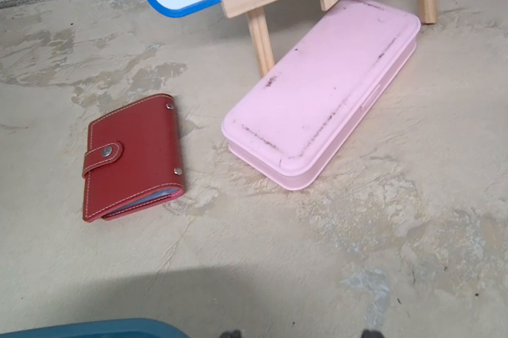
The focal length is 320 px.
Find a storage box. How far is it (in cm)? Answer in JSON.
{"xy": [287, 127], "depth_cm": 25.1}
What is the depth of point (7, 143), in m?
0.327
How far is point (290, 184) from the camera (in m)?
0.246
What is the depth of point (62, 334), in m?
0.154
